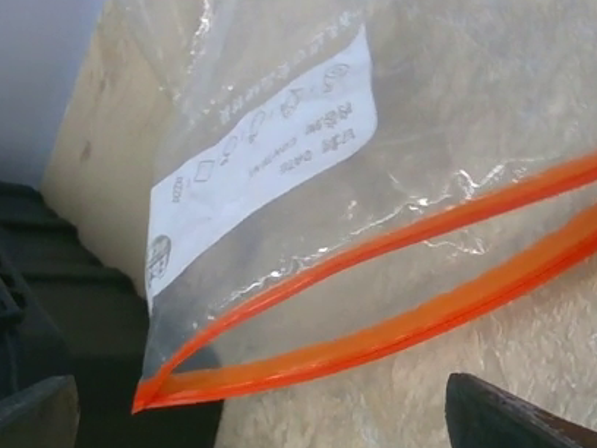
### Where along the depth axis is the point at column 130, row 243, counting from the camera (mm)?
About 430 mm

### Depth to the point at column 530, row 372, please. (Unit: mm)
About 200 mm

### Say the depth of the point at column 138, row 346. (Unit: mm)
About 300 mm

### Say the depth of the point at column 272, row 196. (Unit: mm)
About 222 mm

